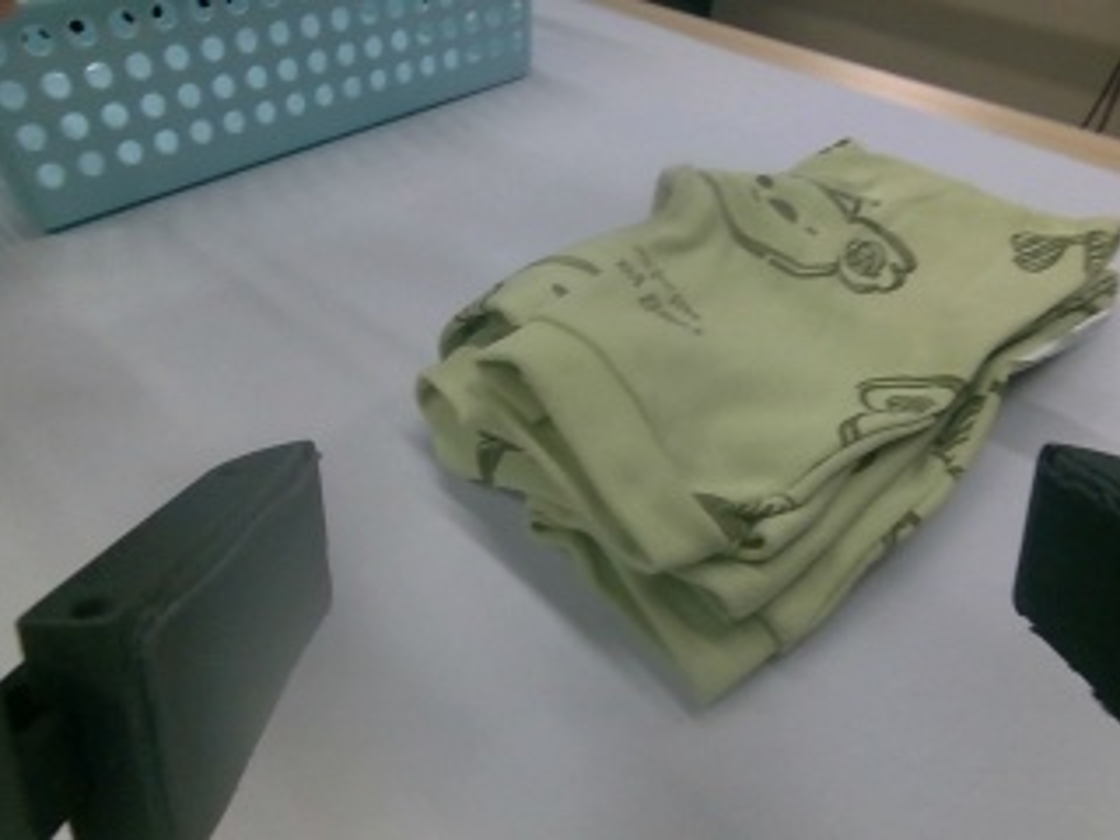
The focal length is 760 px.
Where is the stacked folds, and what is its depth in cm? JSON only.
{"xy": [771, 421], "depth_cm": 19.1}
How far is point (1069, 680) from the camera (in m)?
0.172
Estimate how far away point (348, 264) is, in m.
0.296
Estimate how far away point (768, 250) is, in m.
0.244
